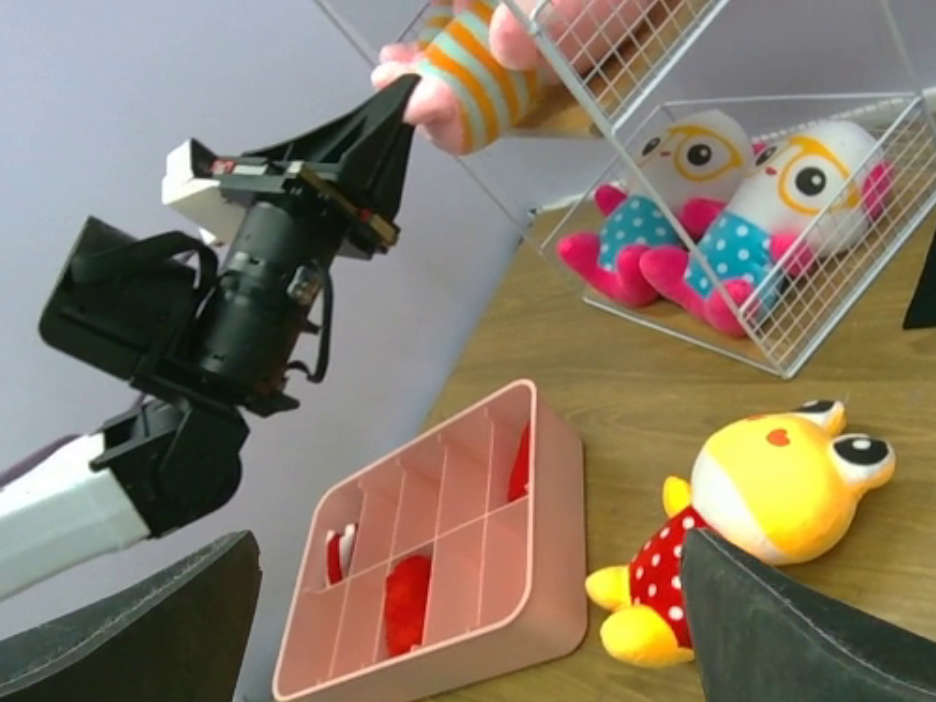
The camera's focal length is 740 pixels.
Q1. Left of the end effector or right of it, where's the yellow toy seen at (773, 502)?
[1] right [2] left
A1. [1]

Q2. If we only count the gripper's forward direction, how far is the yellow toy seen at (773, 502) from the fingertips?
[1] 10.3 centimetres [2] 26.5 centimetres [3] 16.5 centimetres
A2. [3]

